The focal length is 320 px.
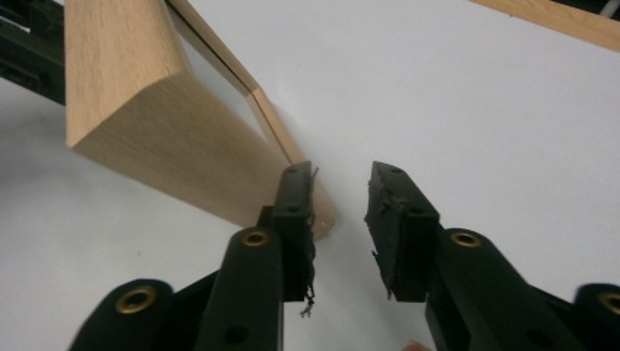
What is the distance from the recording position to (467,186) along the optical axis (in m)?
0.188

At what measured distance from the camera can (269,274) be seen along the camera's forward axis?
6.1 cm

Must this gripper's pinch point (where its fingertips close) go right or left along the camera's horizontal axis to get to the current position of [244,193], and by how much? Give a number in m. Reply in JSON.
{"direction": "left", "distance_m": 0.030}

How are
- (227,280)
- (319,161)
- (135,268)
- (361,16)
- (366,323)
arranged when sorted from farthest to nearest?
(361,16)
(319,161)
(135,268)
(366,323)
(227,280)

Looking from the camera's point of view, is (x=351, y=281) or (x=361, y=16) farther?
(x=361, y=16)

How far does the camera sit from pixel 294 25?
30.1 cm

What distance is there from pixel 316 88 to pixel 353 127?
0.163ft

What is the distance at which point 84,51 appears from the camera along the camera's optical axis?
8.8 centimetres

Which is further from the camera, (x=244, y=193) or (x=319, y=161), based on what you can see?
(x=319, y=161)

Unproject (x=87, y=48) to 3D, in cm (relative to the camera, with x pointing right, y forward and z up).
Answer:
(-6.2, 8.8, 3.5)

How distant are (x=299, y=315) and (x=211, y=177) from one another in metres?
0.089

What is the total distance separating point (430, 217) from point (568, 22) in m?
0.374

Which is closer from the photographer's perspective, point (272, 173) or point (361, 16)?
point (272, 173)

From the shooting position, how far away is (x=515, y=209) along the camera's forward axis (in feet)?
0.585

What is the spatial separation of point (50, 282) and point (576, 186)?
29.8cm

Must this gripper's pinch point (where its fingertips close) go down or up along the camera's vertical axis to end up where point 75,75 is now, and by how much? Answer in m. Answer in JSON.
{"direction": "up", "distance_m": 0.033}

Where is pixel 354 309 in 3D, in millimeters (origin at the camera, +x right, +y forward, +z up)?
(22, 152, -64)

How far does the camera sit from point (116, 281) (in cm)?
16.4

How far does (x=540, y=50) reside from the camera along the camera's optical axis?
0.262 metres

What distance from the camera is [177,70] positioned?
0.243 feet

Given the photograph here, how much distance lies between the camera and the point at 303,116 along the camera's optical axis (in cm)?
23.0

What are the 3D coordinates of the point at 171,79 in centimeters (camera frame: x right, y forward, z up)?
(-3.1, 7.2, 2.2)

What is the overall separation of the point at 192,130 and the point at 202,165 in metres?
0.013

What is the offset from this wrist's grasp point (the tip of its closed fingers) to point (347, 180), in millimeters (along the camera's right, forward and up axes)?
(14, 83, 3)

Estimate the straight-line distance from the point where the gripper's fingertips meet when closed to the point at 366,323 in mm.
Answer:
74

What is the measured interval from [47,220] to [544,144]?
31.3cm

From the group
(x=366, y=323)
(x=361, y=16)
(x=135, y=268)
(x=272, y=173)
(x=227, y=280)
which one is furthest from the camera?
(x=361, y=16)
